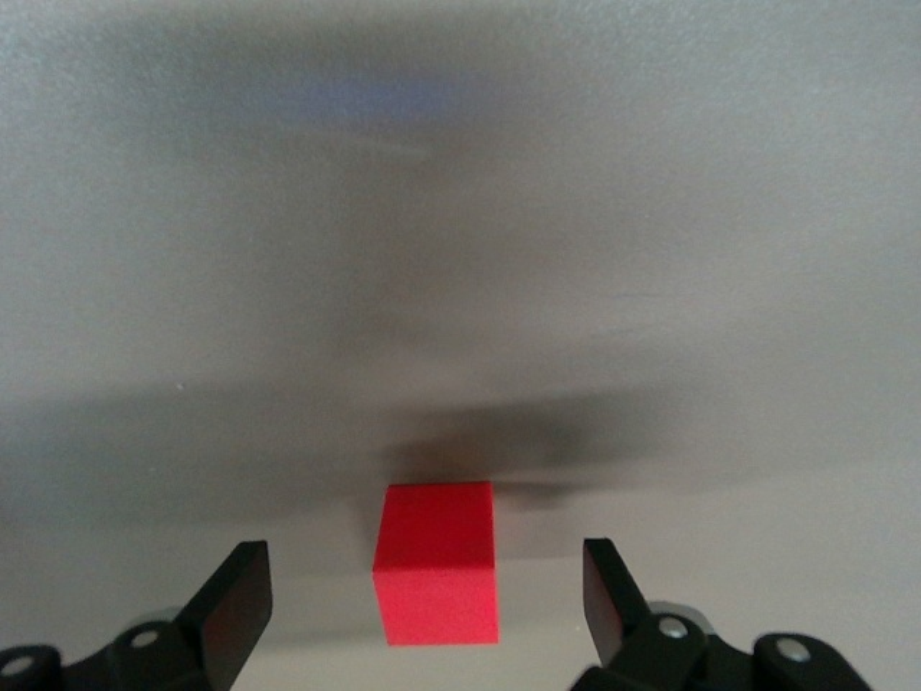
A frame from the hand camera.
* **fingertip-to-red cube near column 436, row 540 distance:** 0.4 centimeters
